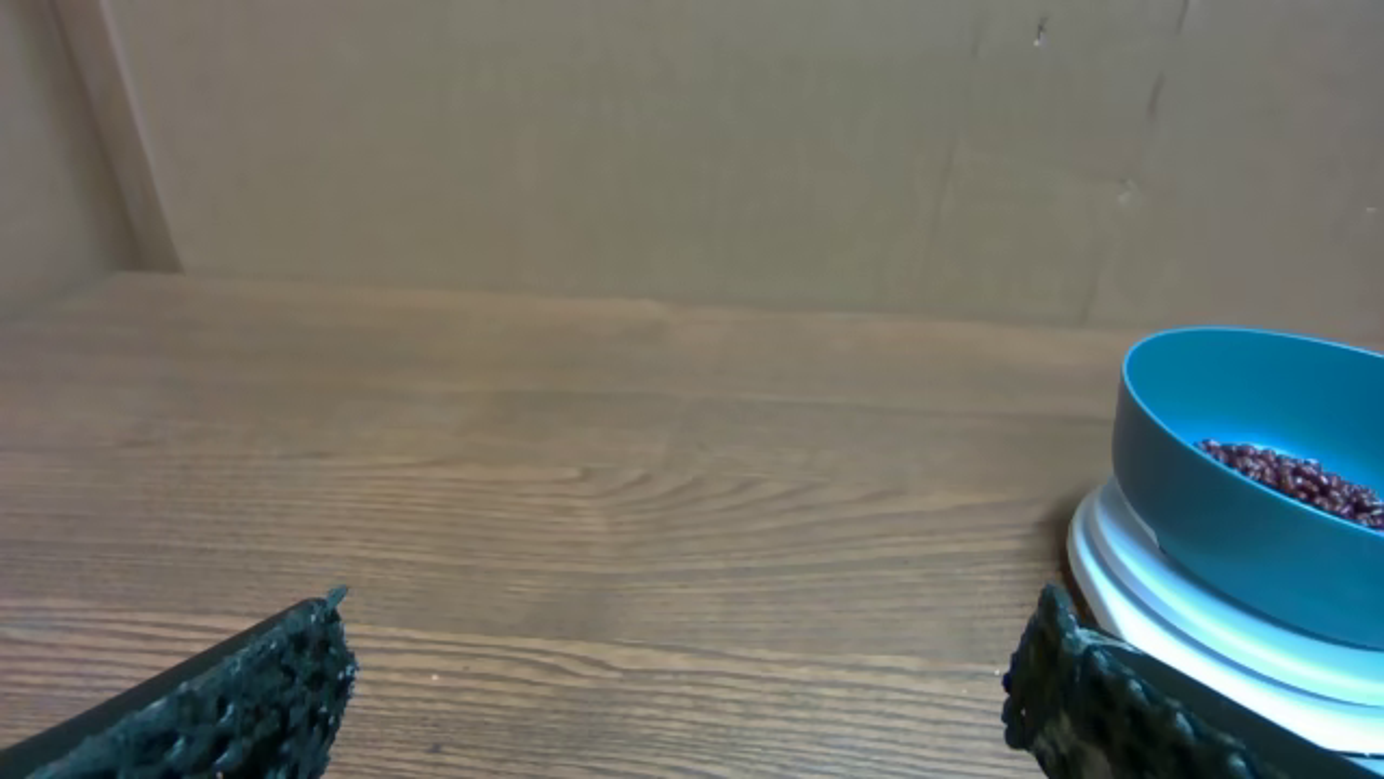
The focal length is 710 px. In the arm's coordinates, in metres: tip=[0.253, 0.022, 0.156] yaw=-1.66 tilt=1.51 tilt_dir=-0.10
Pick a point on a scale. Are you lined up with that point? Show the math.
Scale: at (1305, 680)
Spot straight below the gripper: below the picture
Error right in the picture ≈ 0.237 m
Error up in the picture ≈ 0.105 m
Picture right, in the arm's axes = (cos(yaw), sin(yaw)) = (cos(-1.66), sin(-1.66)) = (-0.089, -0.996)
Picture up, in the arm's axes = (-sin(yaw), cos(yaw)) = (0.996, -0.089)
Move = error right × picture right + error up × picture up = 0.237 × (-0.089, -0.996) + 0.105 × (0.996, -0.089) = (0.083, -0.245) m
Goal = tip + move = (0.253, 0.022) + (0.083, -0.245) = (0.336, -0.223) m
Distance to move = √(0.083² + (-0.245)²) = 0.259 m
Lined up (within 0.02 m)? 0.259 ≥ 0.02, so no
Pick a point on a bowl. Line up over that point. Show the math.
Bowl: at (1238, 386)
Spot straight below the gripper: below the picture
Error right in the picture ≈ 0.286 m
Error up in the picture ≈ 0.246 m
Picture right, in the arm's axes = (cos(yaw), sin(yaw)) = (cos(-1.66), sin(-1.66)) = (-0.089, -0.996)
Picture up, in the arm's axes = (-sin(yaw), cos(yaw)) = (0.996, -0.089)
Move = error right × picture right + error up × picture up = 0.286 × (-0.089, -0.996) + 0.246 × (0.996, -0.089) = (0.220, -0.307) m
Goal = tip + move = (0.253, 0.022) + (0.220, -0.307) = (0.473, -0.285) m
Distance to move = √(0.220² + (-0.307)²) = 0.378 m
Lined up already (within 0.02 m)? 0.378 ≥ 0.02, so no
